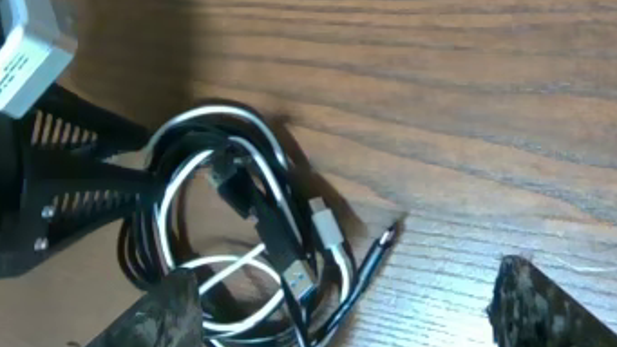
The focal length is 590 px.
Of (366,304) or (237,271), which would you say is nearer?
(366,304)

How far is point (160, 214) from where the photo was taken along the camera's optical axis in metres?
0.316

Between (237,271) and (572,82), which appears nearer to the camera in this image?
(572,82)

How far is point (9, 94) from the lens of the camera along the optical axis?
0.774 ft

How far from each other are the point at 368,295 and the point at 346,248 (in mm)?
23

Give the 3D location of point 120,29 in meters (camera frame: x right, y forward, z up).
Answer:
(-0.109, 0.339, 0.084)

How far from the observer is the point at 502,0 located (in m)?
0.224

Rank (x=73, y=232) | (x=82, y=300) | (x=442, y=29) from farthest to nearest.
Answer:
(x=82, y=300) > (x=73, y=232) > (x=442, y=29)

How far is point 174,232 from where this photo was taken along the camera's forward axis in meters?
0.330

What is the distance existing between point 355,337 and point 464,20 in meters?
0.150

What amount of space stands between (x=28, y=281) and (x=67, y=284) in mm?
43

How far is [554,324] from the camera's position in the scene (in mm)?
77

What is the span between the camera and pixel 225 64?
30.1 centimetres

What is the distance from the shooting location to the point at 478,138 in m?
0.235

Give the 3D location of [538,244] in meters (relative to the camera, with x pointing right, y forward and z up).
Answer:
(0.089, 0.228, -0.027)

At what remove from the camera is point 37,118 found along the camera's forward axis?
0.295 metres

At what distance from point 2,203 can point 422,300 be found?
0.182 m

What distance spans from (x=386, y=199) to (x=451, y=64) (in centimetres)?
6.6

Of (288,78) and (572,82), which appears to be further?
(288,78)

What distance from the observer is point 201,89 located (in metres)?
0.311

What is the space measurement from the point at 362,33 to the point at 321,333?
0.454ft

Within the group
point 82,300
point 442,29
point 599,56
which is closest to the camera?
point 599,56

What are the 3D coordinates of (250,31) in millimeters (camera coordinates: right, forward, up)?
(-29, 290, 71)
